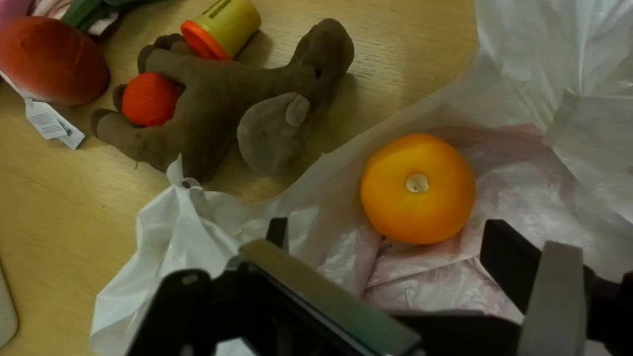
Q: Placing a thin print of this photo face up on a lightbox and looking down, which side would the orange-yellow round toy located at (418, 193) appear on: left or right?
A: Right
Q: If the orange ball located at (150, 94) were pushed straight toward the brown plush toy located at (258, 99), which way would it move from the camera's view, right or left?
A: Right
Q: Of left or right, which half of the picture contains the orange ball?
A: Left
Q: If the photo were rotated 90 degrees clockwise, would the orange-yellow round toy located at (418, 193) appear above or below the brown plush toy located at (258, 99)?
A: Below
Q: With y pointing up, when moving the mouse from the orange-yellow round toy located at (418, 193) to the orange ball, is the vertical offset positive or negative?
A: Positive
